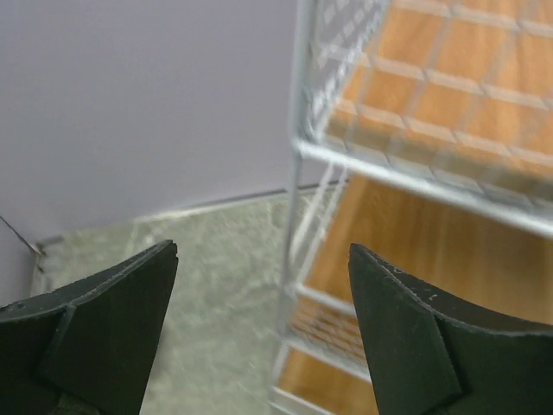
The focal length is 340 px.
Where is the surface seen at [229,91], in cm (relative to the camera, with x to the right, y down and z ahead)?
(-6.0, -15.5, 44.1)

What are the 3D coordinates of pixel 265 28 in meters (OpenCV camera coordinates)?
(-0.011, -0.210, 0.388)

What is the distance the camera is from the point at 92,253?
52.8 cm

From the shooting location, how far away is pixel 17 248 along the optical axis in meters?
0.51

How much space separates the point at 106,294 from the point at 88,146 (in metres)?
0.42

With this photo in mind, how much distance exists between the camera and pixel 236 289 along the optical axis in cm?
50.5

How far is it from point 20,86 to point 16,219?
0.755 ft

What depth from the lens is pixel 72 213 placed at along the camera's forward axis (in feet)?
1.71

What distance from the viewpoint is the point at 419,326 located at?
77 mm

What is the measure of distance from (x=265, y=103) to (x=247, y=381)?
372mm

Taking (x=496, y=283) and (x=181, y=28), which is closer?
(x=496, y=283)

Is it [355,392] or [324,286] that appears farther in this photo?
[355,392]

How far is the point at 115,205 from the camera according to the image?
1.757ft

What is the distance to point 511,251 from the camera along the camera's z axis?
0.877ft

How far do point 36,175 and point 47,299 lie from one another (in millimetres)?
455

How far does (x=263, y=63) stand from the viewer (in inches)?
16.70

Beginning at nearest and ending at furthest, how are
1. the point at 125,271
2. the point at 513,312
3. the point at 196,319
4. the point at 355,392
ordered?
the point at 125,271, the point at 513,312, the point at 355,392, the point at 196,319
